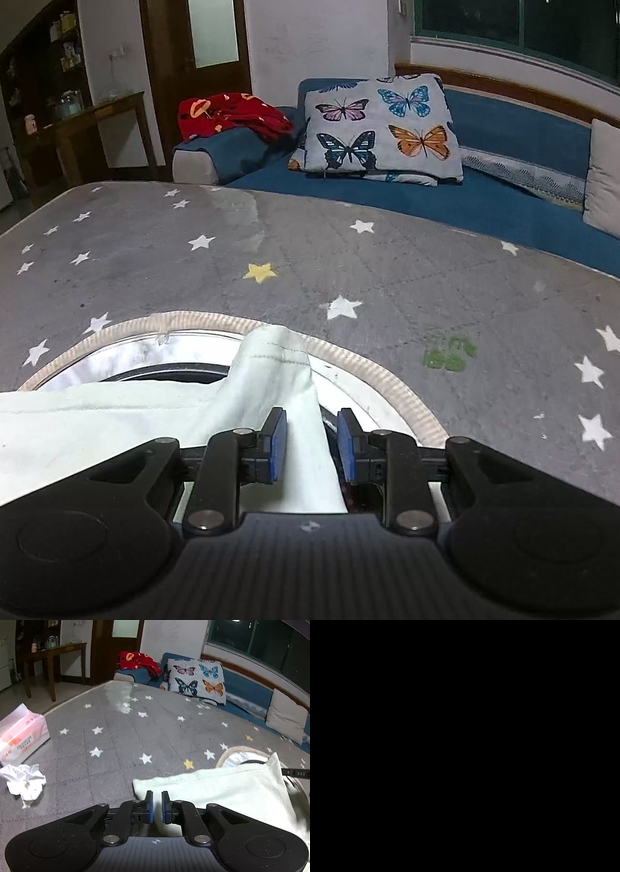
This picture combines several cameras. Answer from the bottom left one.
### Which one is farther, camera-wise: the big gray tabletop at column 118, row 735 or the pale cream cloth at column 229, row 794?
The big gray tabletop.

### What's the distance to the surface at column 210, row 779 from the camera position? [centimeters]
Approximately 22.4 cm.

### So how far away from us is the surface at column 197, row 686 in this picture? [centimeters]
Approximately 140.1 cm.

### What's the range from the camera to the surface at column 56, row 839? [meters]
Approximately 0.050 m.

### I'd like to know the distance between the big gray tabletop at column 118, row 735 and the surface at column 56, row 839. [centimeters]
Approximately 27.1 cm.

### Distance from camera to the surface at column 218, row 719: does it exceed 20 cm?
Yep.

